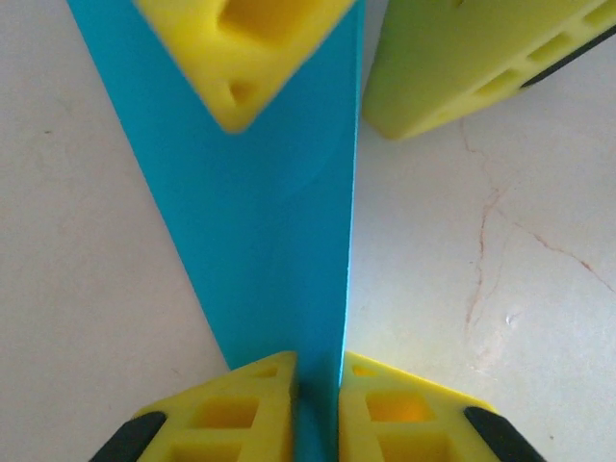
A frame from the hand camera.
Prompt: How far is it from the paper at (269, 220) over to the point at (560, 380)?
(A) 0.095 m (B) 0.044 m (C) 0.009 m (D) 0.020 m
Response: A

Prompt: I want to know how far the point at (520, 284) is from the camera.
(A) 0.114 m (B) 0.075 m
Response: A

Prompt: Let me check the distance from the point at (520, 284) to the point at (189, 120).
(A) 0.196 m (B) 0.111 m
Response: B

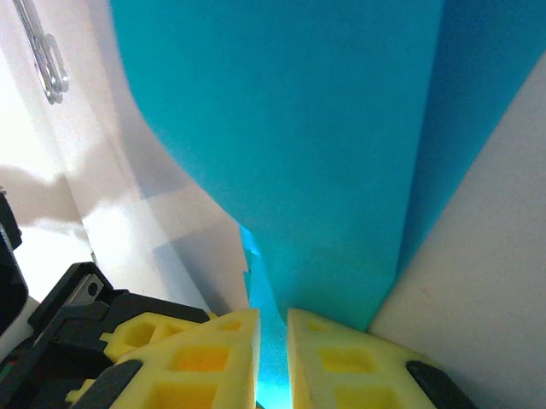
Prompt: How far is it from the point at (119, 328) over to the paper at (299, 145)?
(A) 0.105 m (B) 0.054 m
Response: A

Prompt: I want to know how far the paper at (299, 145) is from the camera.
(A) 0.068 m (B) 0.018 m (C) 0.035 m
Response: A

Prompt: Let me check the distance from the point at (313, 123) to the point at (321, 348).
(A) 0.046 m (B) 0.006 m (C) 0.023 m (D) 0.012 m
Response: A

